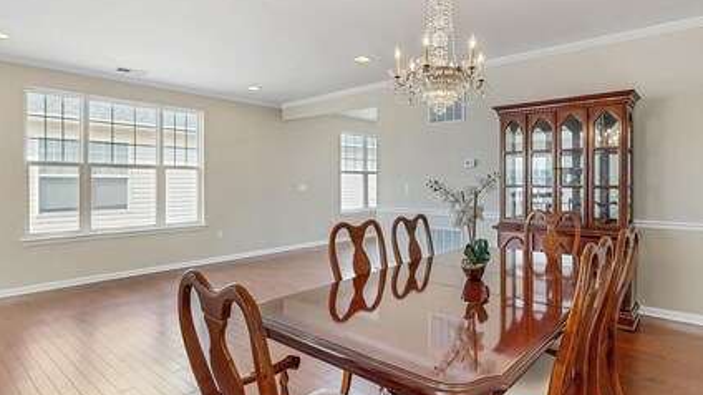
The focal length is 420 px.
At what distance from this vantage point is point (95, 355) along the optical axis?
337cm

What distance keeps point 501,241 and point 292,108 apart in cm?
449

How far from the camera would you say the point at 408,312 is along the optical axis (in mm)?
1817

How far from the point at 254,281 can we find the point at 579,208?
12.7 feet

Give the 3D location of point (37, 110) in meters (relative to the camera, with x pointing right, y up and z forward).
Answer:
(-3.60, 1.03, 5.29)

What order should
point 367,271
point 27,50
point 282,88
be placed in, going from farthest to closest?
point 282,88, point 27,50, point 367,271

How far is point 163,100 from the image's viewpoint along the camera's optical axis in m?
6.20

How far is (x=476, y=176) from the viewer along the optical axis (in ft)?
15.8

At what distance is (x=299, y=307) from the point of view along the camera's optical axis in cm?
192

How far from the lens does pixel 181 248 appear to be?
21.3ft

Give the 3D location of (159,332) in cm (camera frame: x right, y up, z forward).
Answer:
(-159, -114, 384)

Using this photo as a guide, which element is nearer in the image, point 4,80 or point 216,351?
point 216,351

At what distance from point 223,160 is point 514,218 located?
462cm

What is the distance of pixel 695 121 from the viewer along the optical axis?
3.32 metres

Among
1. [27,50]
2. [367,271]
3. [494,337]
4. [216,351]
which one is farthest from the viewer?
[27,50]

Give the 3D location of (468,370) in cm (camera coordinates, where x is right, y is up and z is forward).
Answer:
(35, -51, 125)

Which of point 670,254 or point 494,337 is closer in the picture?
point 494,337

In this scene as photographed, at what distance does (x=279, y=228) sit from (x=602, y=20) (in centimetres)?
581

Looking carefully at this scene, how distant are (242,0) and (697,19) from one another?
12.2 ft

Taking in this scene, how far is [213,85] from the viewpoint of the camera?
611 centimetres

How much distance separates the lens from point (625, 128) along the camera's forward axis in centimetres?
332

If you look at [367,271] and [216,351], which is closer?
[216,351]

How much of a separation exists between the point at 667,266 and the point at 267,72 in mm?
4762
